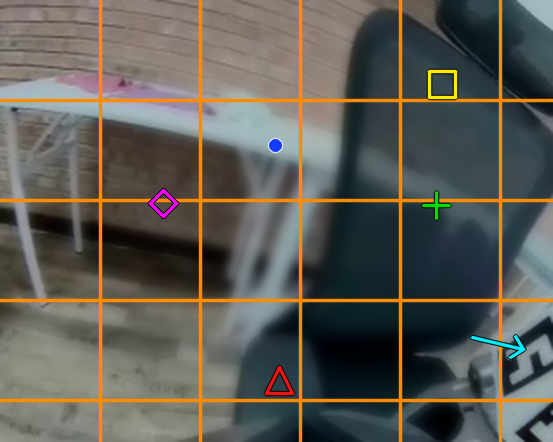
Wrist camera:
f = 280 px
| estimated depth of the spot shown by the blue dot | 62.1 cm |
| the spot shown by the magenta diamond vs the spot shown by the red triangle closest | the spot shown by the red triangle |
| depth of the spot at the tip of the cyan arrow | 14.4 cm |
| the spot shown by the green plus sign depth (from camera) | 40.6 cm |
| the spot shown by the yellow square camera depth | 35.9 cm |
